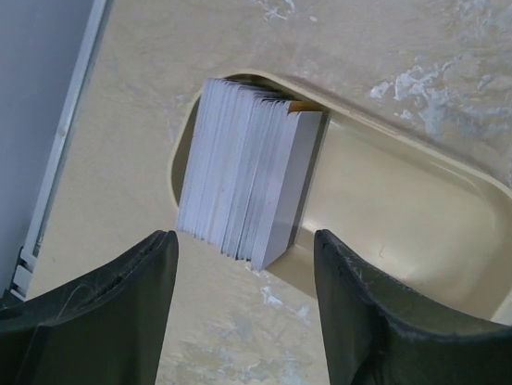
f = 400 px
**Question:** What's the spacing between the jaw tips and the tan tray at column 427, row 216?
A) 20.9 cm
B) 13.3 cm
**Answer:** B) 13.3 cm

